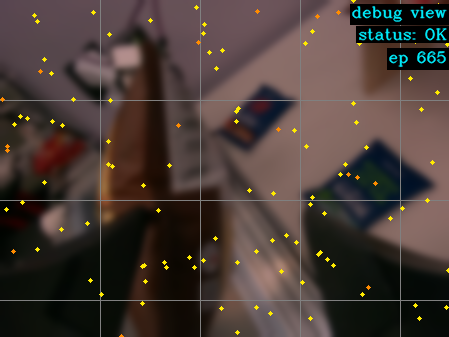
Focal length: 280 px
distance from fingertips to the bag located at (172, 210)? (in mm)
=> Something like 28 mm.
